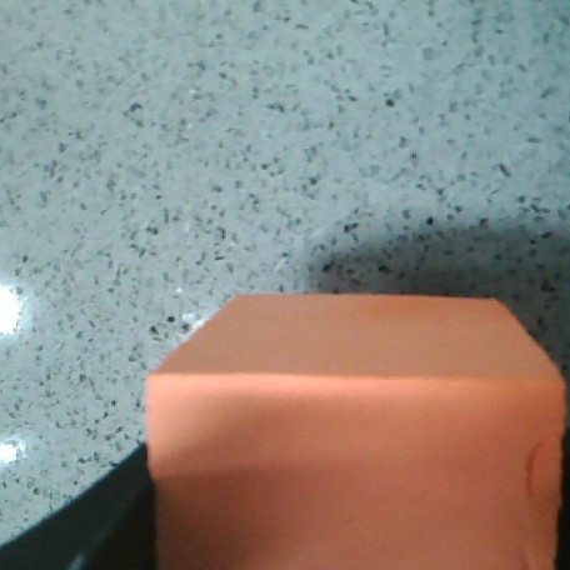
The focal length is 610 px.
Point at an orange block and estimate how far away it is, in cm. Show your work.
Pixel: (356, 446)
Edges: (148, 446), (560, 446)
Size in pixels = 560 - 148 = 412 px
Actual size ≈ 5.9 cm
Distance = focal length · actual size / size in pixels = 610 · 5.9 / 412 = 8.7 cm
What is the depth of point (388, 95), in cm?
15.7
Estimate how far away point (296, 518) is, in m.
0.090
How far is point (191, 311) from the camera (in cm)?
17.9
